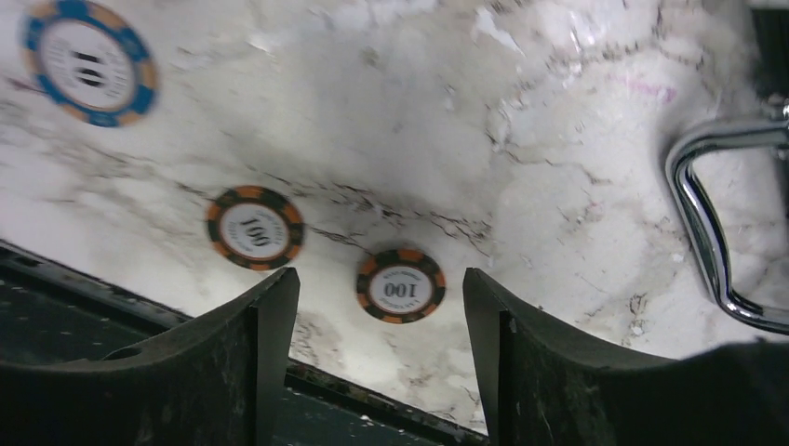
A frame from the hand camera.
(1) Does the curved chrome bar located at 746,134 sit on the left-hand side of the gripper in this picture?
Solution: No.
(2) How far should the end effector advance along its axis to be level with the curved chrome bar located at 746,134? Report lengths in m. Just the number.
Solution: 0.018
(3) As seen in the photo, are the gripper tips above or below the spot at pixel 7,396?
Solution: Above.
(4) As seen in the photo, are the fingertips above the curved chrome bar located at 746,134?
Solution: No.
